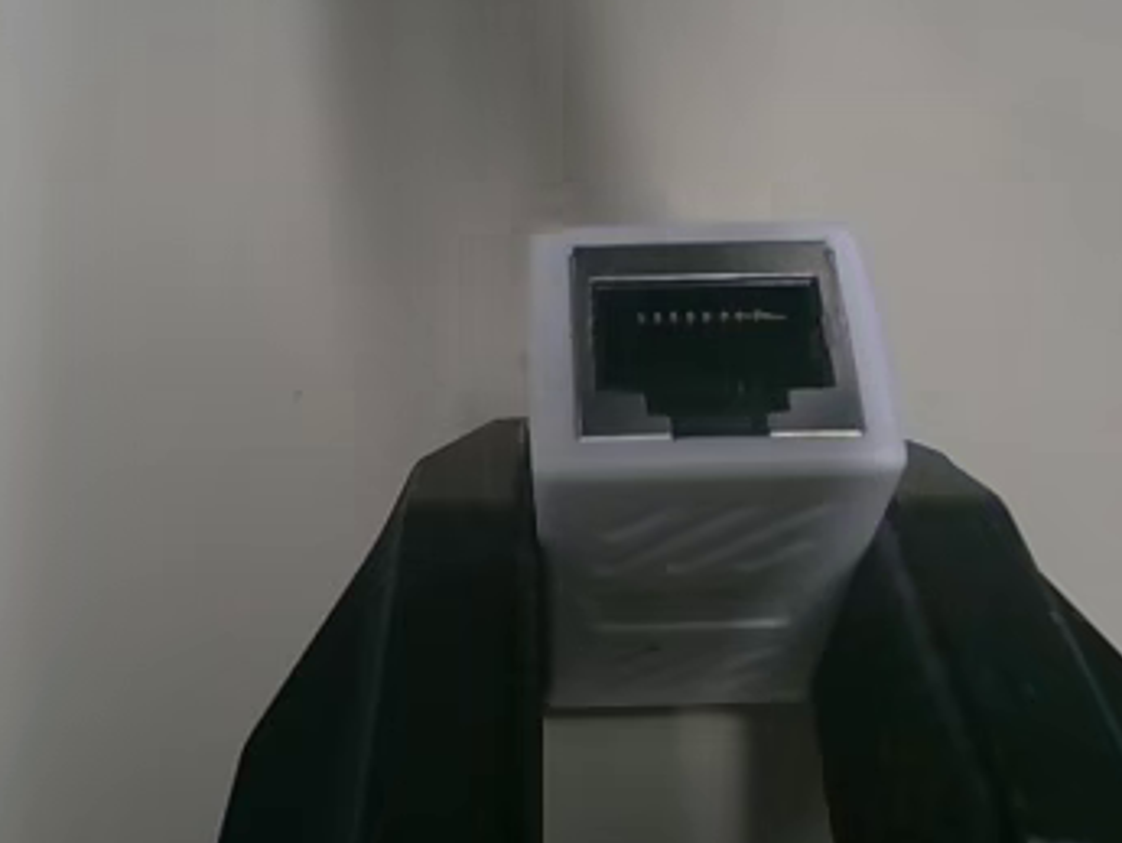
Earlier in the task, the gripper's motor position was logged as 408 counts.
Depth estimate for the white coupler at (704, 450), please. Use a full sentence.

The camera's distance to the white coupler at (704, 450) comes out to 7.2 cm.

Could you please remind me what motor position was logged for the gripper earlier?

The logged motor position was 408 counts.

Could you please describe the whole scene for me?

Two dark gripper fingers are on either side of a white, block-shaped piece with a metal-framed network-style socket facing the camera. A row of small metal contacts is visible inside the dark opening, and the side of the piece has raised slanted markings. The background is a plain, pale grey surface with a soft shadow.

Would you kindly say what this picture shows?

It shows a white connector piece with a network-style socket between two dark gripper fingers, against a plain pale background.

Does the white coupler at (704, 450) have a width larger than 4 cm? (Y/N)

N

